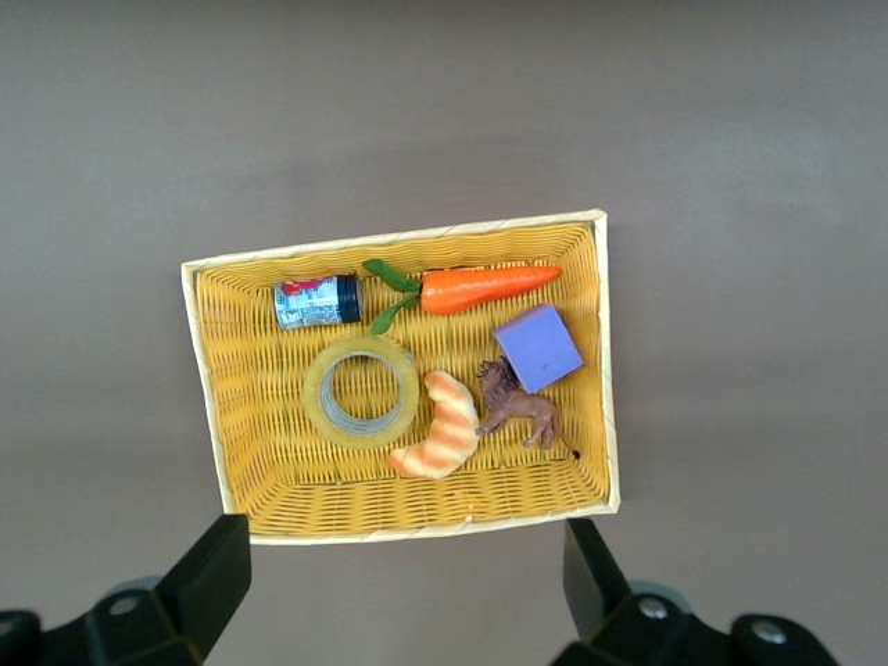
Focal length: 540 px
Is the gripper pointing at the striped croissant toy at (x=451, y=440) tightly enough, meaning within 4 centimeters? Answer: nope
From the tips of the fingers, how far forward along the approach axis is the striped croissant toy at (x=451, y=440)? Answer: ~36.7 centimeters
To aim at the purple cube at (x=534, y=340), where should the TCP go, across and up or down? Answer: right: 9.7 centimeters; up: 1.4 centimeters
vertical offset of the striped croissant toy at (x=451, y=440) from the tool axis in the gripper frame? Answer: down: 8.9 centimeters
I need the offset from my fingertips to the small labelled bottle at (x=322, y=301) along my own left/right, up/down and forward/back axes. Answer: left: 10.4 centimeters; up: 5.1 centimeters; forward: 35.3 centimeters
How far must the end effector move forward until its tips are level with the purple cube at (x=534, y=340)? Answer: ~34.7 centimeters
